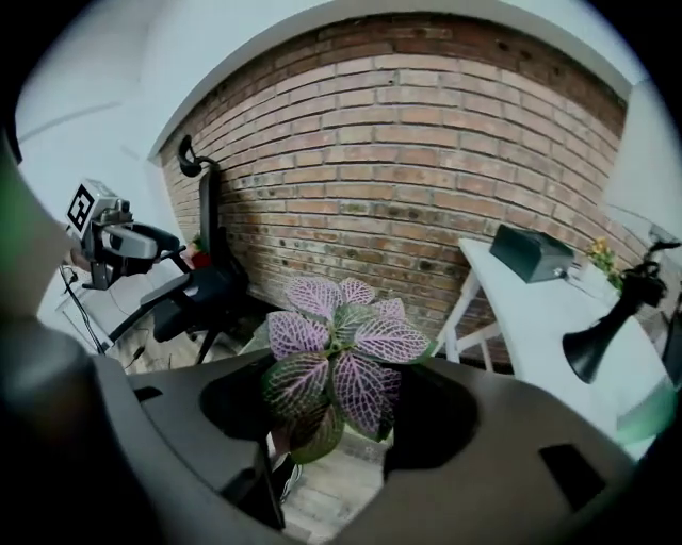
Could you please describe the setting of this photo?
It is an indoor room with a brick wall, an office chair and a white table.
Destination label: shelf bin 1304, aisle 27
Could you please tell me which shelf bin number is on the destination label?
The label gives shelf bin 1304.
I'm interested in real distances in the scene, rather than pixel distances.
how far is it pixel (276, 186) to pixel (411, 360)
74.0 centimetres
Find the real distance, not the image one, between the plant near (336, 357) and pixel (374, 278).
61.5 centimetres
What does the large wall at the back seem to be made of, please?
Bricks
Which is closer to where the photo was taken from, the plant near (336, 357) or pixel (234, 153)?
the plant near (336, 357)
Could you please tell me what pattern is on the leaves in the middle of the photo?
A net of pinkish veins
